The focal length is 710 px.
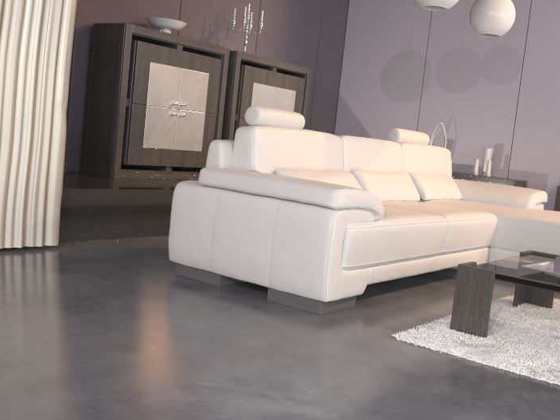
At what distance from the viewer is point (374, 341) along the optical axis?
2.63 m

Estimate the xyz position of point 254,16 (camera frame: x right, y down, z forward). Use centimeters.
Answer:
(-23, -178, 652)

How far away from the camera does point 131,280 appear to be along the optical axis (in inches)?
126

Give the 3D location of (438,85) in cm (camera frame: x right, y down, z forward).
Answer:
(159, -125, 709)

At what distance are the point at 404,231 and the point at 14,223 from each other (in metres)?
1.93

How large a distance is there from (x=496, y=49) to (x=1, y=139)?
16.0ft

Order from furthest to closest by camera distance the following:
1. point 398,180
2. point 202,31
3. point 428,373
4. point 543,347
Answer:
point 202,31, point 398,180, point 543,347, point 428,373

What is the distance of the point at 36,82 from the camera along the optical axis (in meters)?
3.56

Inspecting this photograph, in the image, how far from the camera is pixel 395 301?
3346 mm

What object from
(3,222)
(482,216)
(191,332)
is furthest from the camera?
(482,216)

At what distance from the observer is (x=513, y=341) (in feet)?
9.12

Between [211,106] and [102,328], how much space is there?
343 centimetres

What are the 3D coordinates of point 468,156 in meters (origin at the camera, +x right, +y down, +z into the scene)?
(1.84, -0.52, 6.91)

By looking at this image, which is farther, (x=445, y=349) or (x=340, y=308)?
(x=340, y=308)

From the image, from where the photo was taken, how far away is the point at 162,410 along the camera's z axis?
1.79m

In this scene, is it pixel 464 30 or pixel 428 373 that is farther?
pixel 464 30

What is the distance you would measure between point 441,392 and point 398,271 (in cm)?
127

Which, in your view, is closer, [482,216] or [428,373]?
[428,373]

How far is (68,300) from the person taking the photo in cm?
275

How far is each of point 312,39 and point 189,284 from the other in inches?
181

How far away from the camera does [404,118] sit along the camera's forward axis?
24.0 ft

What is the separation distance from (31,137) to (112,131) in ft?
4.70

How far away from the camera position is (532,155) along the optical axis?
6.54m
